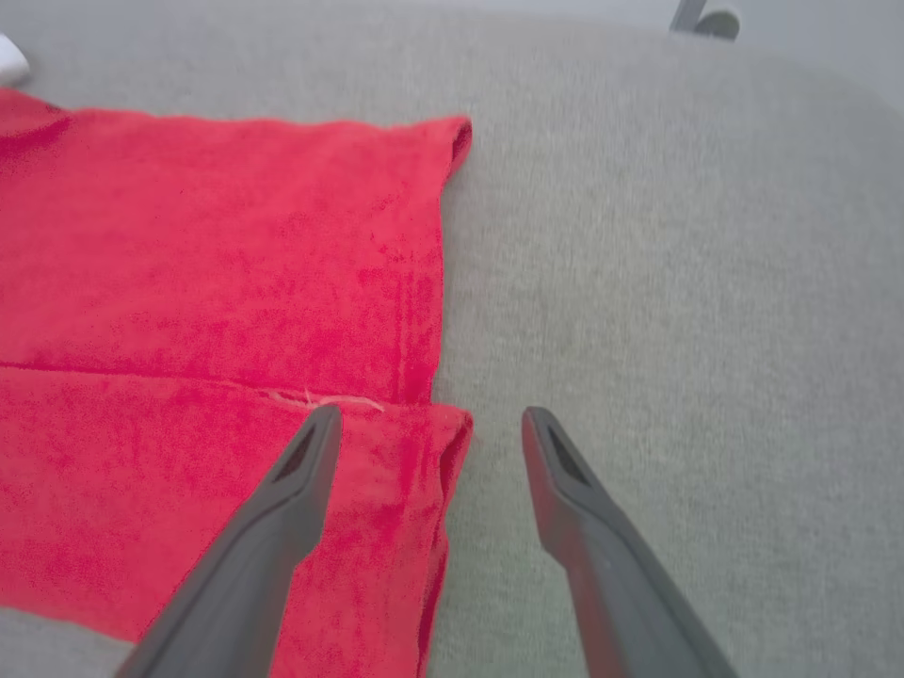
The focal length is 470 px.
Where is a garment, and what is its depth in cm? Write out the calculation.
Pixel: (121, 281)
Edge pixels: (123, 638), (160, 118)
Span in pixels = √((160 - 123)² + (638 - 118)²) = 521 px
True span ≈ 22.7 cm
Distance = focal length · true span / span in pixels = 470 · 22.7 / 521 = 20.5 cm
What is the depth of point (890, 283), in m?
0.211
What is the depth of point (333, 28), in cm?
28.6
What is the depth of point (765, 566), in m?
0.165
